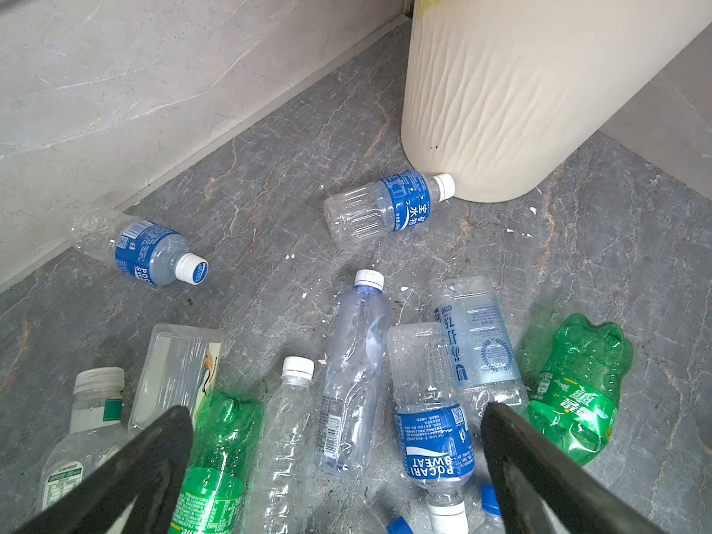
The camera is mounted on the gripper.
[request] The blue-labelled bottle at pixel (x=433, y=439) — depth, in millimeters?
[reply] 263 mm
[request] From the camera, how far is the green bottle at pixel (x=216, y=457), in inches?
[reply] 10.2 in
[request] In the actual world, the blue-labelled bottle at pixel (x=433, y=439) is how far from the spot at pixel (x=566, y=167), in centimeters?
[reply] 39.8 cm
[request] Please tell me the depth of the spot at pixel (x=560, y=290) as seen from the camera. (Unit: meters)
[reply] 0.376 m
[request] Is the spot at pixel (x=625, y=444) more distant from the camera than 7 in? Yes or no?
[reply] yes
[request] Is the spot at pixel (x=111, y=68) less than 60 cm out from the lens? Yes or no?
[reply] yes
